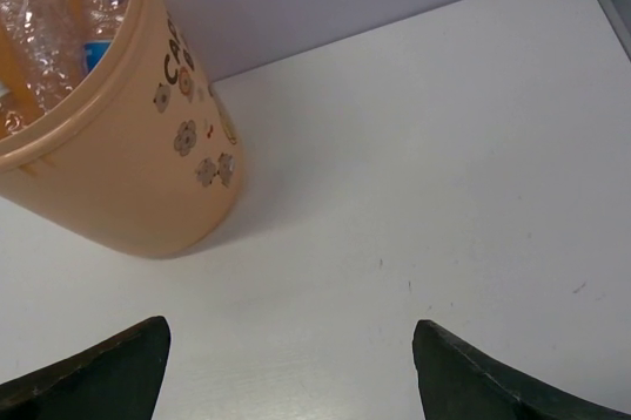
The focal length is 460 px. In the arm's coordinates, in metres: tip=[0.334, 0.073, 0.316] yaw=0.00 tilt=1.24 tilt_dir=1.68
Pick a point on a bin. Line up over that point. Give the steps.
Bin: pixel (133, 163)
Where the gripper would land: (395, 401)
Error right in the image ≈ -0.175 m
Error up in the image ≈ 0.171 m
Image right, in the arm's axes = (cos(yaw), sin(yaw)) = (cos(0.00), sin(0.00)) = (1.000, 0.000)
Image up, in the arm's axes = (-sin(yaw), cos(yaw)) = (0.000, 1.000)
Move = error right × image right + error up × image up = -0.175 × (1.000, 0.000) + 0.171 × (0.000, 1.000) = (-0.175, 0.171) m
Goal = tip + move = (0.334, 0.073) + (-0.175, 0.171) = (0.159, 0.244) m
Distance to move = √((-0.175)² + 0.171²) = 0.245 m
Lined up already (within 0.02 m)? 0.245 ≥ 0.02, so no
